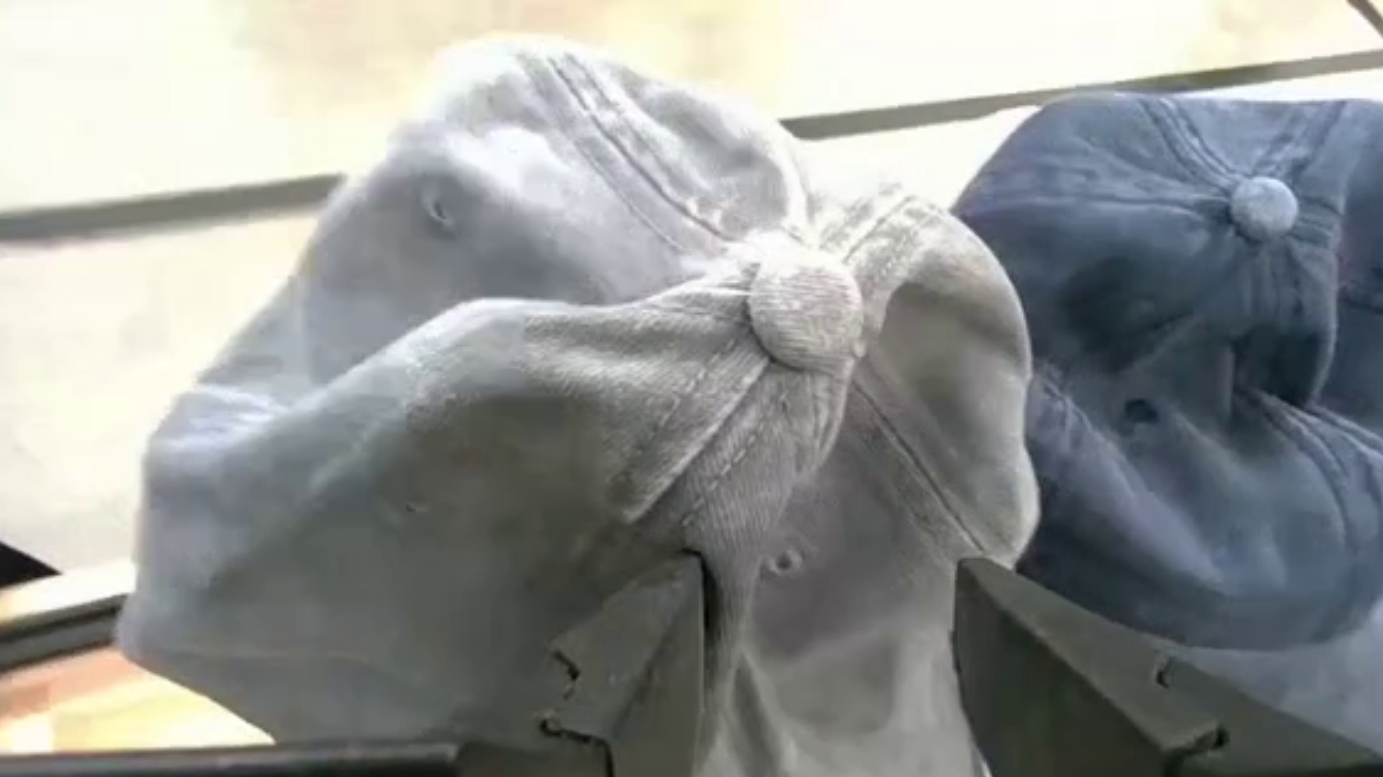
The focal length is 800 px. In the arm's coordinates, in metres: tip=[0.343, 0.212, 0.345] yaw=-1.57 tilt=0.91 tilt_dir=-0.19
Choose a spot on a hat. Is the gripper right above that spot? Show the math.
Hat: pixel (631, 345)
Where the gripper would land: (788, 650)
Offset right in the picture ~ -0.032 m
Offset up in the picture ~ 0.028 m
Picture right, in the arm's axes = (cos(yaw), sin(yaw)) = (cos(-1.57), sin(-1.57)) = (0.001, -1.000)
Picture up, in the arm's axes = (-sin(yaw), cos(yaw)) = (1.000, 0.001)
Move = offset right * picture right + offset up * picture up = -0.032 * (0.001, -1.000) + 0.028 * (1.000, 0.001) = (0.028, 0.032) m
New position = tip + move = (0.343, 0.212) + (0.028, 0.032) = (0.371, 0.244) m
Length of the move = sqrt(0.028**2 + 0.032**2) = 0.043 m
Lined up (within 0.02 m)? 0.043 >= 0.02, so no
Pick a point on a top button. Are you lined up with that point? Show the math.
Top button: pixel (1261, 197)
Where the gripper would land: (788, 650)
Offset right in the picture ~ 0.118 m
Offset up in the picture ~ 0.116 m
Picture right, in the arm's axes = (cos(yaw), sin(yaw)) = (cos(-1.57), sin(-1.57)) = (0.001, -1.000)
Picture up, in the arm's axes = (-sin(yaw), cos(yaw)) = (1.000, 0.001)
Move = offset right * picture right + offset up * picture up = 0.118 * (0.001, -1.000) + 0.116 * (1.000, 0.001) = (0.116, -0.118) m
New position = tip + move = (0.343, 0.212) + (0.116, -0.118) = (0.459, 0.094) m
Length of the move = sqrt(0.116**2 + (-0.118)**2) = 0.165 m
Lined up (within 0.02 m)? 0.165 >= 0.02, so no
